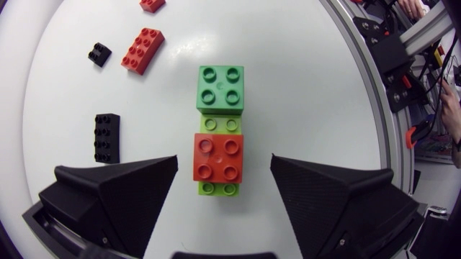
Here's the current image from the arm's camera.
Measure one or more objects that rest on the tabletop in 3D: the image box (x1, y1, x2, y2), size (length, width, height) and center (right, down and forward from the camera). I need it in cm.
1. red rectangular toy brick: [121, 28, 164, 75]; [6.4, 3.8, 2.3]; [-11.4, -10.1, 17.6] cm

